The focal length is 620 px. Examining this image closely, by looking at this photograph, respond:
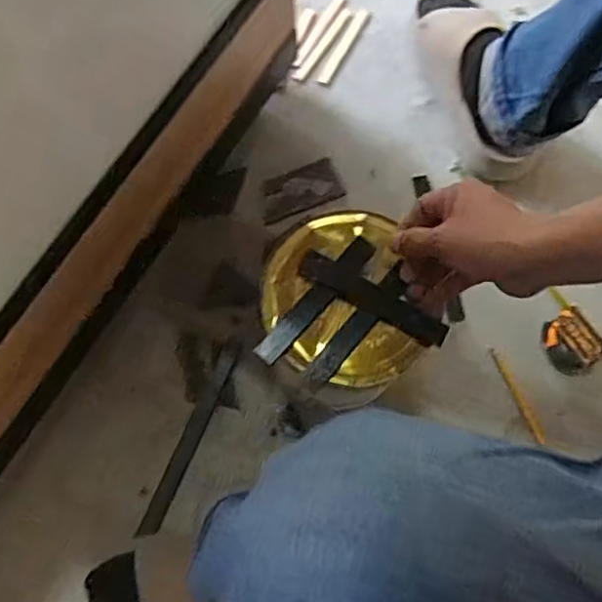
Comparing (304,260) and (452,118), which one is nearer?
(304,260)

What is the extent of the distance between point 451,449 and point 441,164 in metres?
0.623

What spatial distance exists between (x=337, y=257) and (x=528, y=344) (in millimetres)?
314

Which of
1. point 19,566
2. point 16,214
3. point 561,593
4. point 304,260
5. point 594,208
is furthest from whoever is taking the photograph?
point 16,214

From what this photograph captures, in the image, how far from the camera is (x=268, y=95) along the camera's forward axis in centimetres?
81.4

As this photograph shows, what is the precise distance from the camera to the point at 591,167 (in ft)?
2.667

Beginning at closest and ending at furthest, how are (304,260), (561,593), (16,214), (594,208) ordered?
(561,593)
(594,208)
(304,260)
(16,214)

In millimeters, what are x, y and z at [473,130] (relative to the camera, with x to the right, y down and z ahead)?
(221, -218, 786)

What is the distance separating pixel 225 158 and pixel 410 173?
243 mm

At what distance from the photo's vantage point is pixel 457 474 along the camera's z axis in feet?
0.763

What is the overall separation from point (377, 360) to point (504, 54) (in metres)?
0.389

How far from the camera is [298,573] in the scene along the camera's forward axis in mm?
221

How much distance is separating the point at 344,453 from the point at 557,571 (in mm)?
86

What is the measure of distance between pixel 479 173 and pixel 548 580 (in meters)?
0.652

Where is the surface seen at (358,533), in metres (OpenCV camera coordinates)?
(0.020, 0.081, 0.217)

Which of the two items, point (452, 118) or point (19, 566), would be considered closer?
point (19, 566)

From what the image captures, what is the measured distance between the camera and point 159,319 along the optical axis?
2.489 feet

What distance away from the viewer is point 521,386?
0.735 meters

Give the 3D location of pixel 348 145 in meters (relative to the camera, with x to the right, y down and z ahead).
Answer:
(0.064, -0.207, 0.822)

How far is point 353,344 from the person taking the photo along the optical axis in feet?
1.795

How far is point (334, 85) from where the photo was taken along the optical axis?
851 millimetres

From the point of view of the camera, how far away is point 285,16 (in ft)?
2.275
